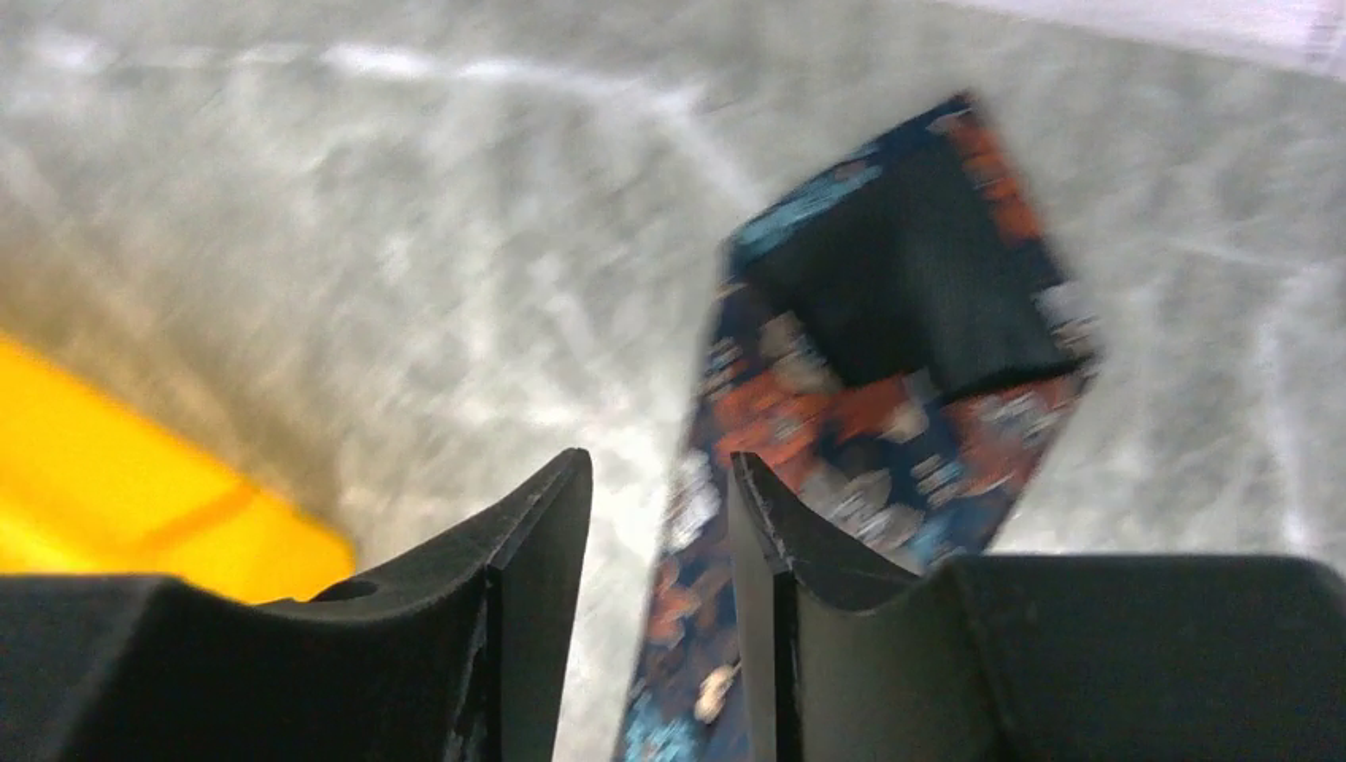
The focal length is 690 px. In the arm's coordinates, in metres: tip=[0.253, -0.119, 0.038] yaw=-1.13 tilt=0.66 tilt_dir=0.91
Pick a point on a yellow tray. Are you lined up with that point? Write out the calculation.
Yellow tray: at (119, 500)
Spot straight below the gripper: (699, 422)
Gap right in the image ≈ -0.159 m
Gap up in the image ≈ -0.029 m
Image right, in the arm's axes = (cos(yaw), sin(yaw)) = (cos(-1.13), sin(-1.13)) = (0.427, -0.904)
Image up, in the arm's axes = (-sin(yaw), cos(yaw)) = (0.904, 0.427)
Move = gap right × image right + gap up × image up = -0.159 × (0.427, -0.904) + (-0.029) × (0.904, 0.427) = (-0.094, 0.131) m
New position = tip + move = (0.253, -0.119) + (-0.094, 0.131) = (0.159, 0.012) m
Distance to move = √((-0.094)² + 0.131²) = 0.161 m
Lined up (within 0.02 m)? 0.161 ≥ 0.02, so no
